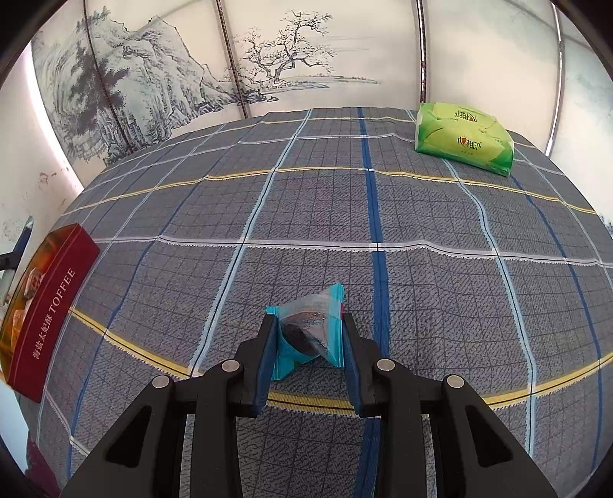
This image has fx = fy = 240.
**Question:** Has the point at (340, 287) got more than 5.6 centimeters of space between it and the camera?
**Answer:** yep

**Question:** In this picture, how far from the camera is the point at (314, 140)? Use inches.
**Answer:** I'd estimate 12.1 inches.

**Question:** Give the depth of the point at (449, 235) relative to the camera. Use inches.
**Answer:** The camera is 6.3 inches from the point at (449, 235).

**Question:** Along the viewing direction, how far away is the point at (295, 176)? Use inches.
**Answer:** It's 9.5 inches away.

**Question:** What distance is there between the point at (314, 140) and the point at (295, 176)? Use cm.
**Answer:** 10.6 centimeters or so.

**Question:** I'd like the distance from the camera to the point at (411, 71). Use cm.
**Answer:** It's about 39.9 centimeters away.

